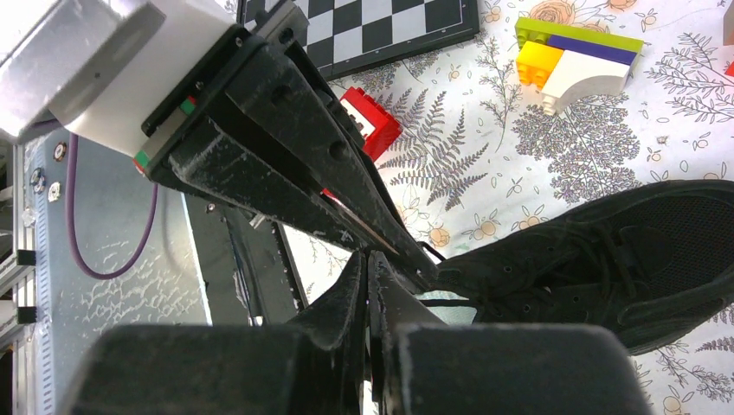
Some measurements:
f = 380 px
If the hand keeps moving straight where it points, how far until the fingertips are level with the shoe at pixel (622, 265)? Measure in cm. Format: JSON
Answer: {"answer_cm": 3.0}
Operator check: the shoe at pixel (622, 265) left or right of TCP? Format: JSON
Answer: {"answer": "right"}
